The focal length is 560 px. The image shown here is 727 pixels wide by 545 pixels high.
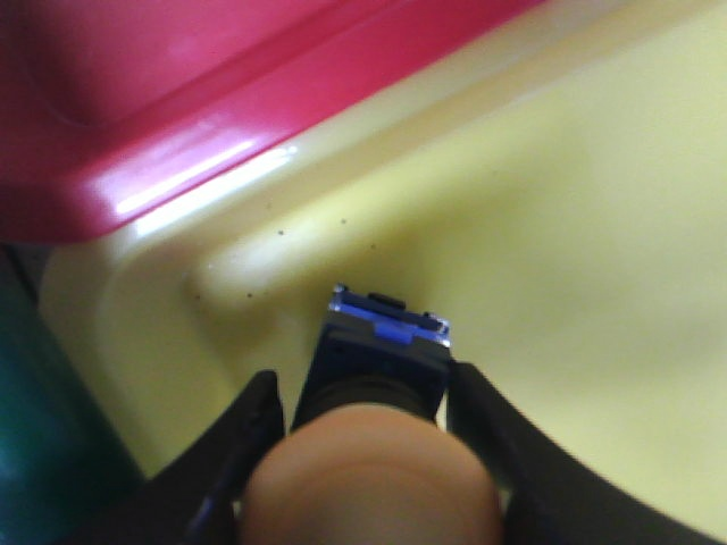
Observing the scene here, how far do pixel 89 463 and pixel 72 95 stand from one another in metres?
0.095

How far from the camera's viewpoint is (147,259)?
135 mm

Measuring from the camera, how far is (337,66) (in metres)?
0.119

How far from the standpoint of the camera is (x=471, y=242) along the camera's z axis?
15.7cm

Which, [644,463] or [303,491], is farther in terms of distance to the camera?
[644,463]

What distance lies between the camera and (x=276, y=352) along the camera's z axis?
163 mm

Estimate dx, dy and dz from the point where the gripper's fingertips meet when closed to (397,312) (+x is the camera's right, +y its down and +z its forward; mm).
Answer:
(6, -20, 13)

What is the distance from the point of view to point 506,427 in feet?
0.283

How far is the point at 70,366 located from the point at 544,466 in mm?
83

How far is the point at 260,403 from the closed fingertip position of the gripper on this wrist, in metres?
0.029

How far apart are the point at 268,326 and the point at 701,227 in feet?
0.410

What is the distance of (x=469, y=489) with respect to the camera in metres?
0.081

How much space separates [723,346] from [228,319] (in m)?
0.144

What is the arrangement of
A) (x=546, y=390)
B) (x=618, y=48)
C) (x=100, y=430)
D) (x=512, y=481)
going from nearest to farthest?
1. (x=512, y=481)
2. (x=100, y=430)
3. (x=618, y=48)
4. (x=546, y=390)

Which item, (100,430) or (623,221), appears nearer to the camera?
(100,430)

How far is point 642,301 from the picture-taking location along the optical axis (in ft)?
0.531

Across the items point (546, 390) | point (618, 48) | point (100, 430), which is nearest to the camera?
point (100, 430)

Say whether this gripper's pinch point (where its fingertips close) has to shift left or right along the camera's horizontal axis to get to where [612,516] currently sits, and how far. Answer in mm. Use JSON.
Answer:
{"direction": "right", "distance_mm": 26}

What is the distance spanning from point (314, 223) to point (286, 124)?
3.9cm

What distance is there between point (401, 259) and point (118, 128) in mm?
80

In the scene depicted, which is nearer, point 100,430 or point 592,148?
point 100,430

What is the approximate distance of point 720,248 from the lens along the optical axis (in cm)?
15.9

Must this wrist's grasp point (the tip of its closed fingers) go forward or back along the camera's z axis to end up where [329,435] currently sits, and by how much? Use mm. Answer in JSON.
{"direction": "back", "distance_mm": 34}

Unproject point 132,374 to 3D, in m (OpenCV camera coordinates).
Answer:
(-0.054, 0.027, 0.134)

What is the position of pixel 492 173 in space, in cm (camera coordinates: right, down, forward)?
(3.6, -2.4, 15.3)

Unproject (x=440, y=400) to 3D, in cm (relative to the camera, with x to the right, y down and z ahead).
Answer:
(1.6, 2.9, 11.5)

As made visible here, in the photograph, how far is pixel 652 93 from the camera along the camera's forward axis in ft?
0.492
